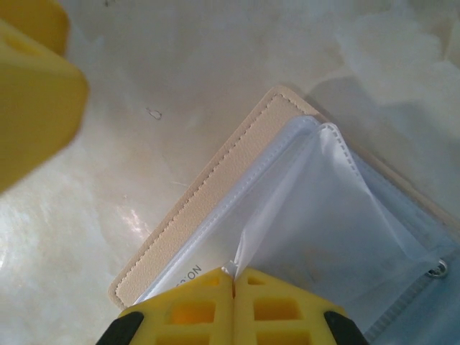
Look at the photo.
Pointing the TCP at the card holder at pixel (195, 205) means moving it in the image up.
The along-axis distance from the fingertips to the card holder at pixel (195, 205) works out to 3cm.
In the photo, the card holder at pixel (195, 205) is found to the left of the gripper.
